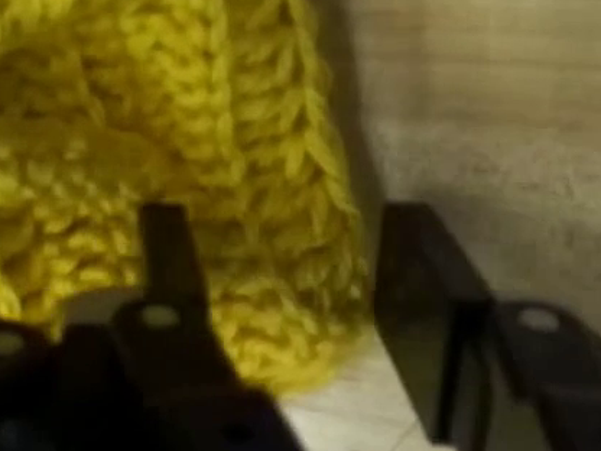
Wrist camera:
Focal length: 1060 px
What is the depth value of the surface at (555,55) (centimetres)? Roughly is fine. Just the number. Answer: 19
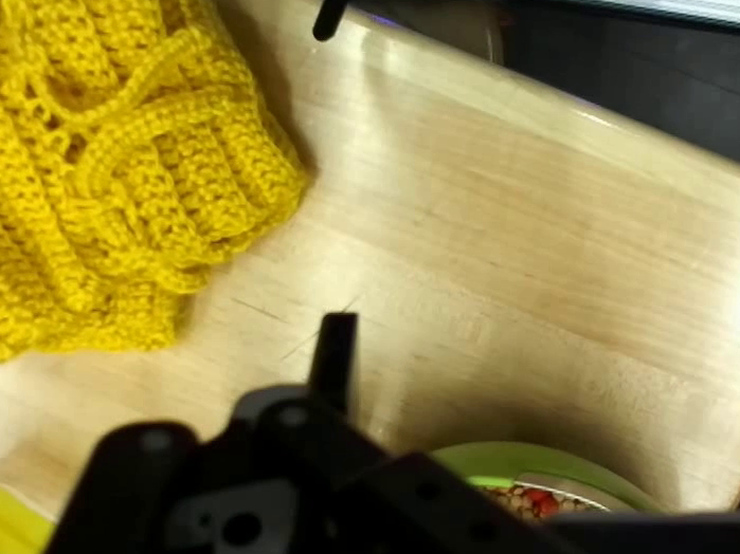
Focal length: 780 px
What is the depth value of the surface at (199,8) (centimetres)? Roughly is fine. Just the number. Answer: 32
